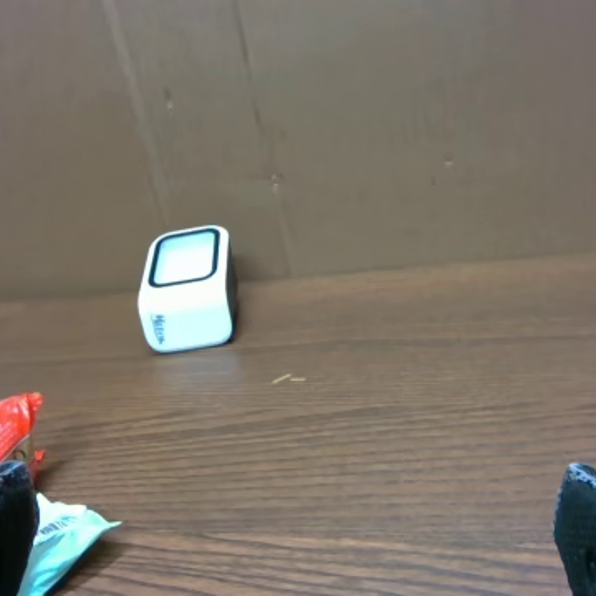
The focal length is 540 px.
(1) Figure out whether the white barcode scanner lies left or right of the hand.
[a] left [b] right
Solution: [a]
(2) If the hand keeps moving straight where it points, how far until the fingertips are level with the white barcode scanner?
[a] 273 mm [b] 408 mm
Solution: [b]
